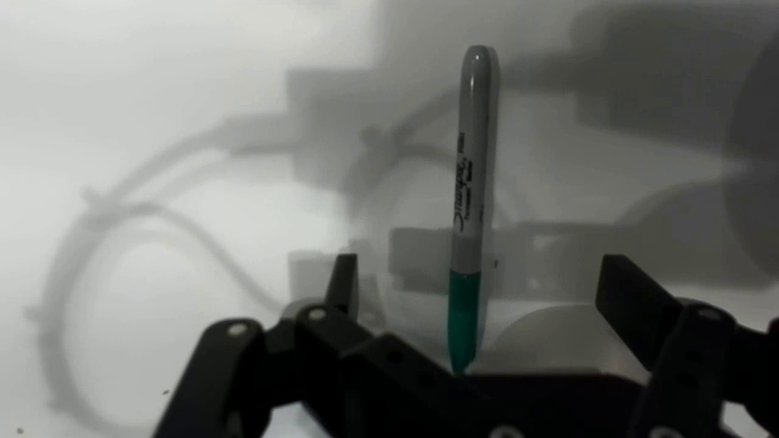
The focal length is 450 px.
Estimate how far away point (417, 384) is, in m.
0.084
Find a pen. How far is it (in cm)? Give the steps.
Location: (471, 152)
Edge pixels: (454, 208), (483, 210)
Size in the image = sqrt((483 - 454)^2 + (210 - 208)^2) = 29 px
True size: about 1.2 cm
Depth = focal length * true size / size in the image = 450 * 1.2 / 29 = 18.6 cm
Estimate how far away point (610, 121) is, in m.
0.183
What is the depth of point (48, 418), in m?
0.218
